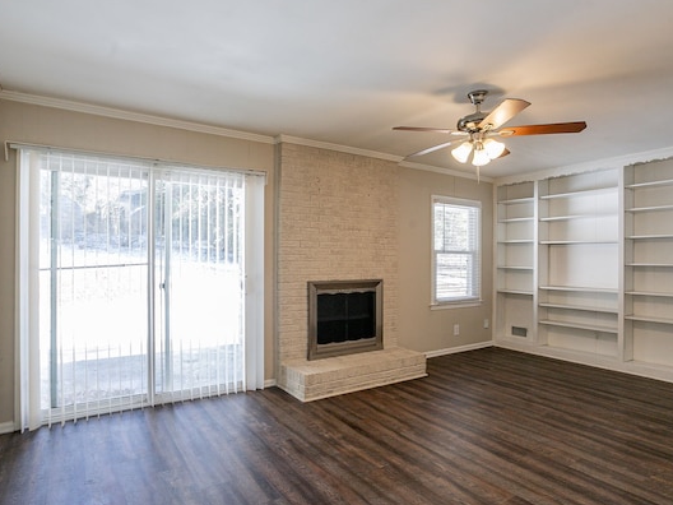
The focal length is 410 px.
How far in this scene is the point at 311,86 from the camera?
118 inches

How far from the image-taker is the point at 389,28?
227 centimetres

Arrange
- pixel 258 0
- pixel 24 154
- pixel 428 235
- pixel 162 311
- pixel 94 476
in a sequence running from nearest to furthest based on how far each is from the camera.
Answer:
pixel 258 0 → pixel 94 476 → pixel 24 154 → pixel 162 311 → pixel 428 235

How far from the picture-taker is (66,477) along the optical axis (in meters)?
2.43

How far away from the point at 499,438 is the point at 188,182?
3.42 meters

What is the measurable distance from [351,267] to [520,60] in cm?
271

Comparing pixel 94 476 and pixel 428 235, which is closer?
pixel 94 476

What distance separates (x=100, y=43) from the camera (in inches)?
92.1

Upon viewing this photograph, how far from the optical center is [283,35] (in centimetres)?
229

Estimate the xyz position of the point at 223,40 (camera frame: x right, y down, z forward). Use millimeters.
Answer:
(-654, -1221, 2327)

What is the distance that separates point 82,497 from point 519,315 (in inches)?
235

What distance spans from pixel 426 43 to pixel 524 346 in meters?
5.05

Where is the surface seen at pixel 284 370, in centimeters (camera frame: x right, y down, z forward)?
(-54, 121, 418)

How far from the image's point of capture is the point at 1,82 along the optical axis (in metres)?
2.80

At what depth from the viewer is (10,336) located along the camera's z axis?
3.00 m

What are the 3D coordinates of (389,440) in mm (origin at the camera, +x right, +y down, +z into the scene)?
(391, 1422, 3130)

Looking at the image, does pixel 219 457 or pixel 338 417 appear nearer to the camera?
pixel 219 457

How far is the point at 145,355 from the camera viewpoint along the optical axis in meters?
3.56

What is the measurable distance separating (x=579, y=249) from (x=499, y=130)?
141 inches

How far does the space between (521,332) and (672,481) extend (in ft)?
12.3

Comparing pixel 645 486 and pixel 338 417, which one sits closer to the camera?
pixel 645 486

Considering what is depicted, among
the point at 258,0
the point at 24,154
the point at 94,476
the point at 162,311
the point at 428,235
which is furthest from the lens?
the point at 428,235

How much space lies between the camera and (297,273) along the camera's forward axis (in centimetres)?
437
